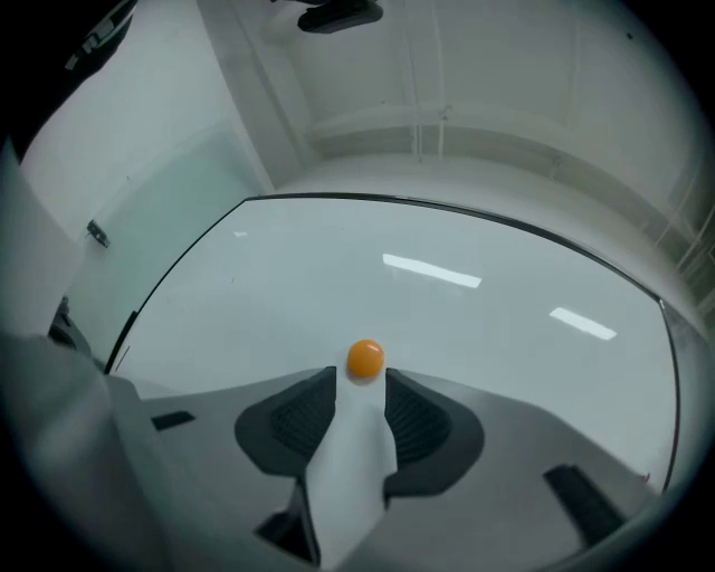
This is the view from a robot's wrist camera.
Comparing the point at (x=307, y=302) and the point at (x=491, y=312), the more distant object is the point at (x=307, y=302).
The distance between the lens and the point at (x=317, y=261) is 225 mm.
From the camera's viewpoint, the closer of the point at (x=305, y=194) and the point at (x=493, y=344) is the point at (x=493, y=344).
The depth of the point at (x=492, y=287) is 152 mm.
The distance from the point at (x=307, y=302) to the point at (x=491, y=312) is 193 mm.
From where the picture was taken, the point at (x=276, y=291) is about 208 mm away.
